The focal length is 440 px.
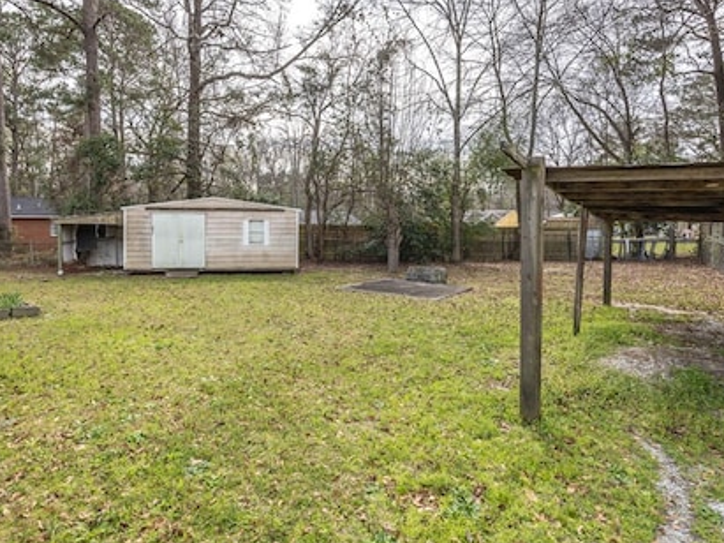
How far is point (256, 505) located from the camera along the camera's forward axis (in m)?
2.79

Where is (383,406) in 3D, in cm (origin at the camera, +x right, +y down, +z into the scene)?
(19, 122, 418)

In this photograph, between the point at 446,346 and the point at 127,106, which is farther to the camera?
the point at 127,106

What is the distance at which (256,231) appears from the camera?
42.0ft

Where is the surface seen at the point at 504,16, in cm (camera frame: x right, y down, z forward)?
(497, -892, 1456)

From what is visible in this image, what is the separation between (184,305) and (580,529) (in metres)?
7.55

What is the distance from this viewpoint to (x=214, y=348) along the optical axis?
5.86 meters

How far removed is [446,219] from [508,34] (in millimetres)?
6880

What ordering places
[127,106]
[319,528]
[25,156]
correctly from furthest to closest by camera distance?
[25,156]
[127,106]
[319,528]

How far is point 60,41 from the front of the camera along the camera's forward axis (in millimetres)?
13871

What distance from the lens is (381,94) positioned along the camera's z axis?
1443cm

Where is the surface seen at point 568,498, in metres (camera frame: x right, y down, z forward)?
(1.29, 1.40, 2.91)

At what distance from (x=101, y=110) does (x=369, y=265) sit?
426 inches

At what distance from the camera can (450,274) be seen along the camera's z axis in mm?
13969

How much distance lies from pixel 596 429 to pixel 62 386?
16.5ft

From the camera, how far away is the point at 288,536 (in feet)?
8.32

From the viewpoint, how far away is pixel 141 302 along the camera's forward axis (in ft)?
28.8

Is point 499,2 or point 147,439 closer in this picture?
point 147,439

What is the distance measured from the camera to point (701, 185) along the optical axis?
395 centimetres

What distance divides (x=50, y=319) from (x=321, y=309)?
14.8ft

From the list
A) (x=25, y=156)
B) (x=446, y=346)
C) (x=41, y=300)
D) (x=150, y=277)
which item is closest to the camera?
(x=446, y=346)

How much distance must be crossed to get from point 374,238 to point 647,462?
43.6ft

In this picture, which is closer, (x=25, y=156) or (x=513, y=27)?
(x=513, y=27)
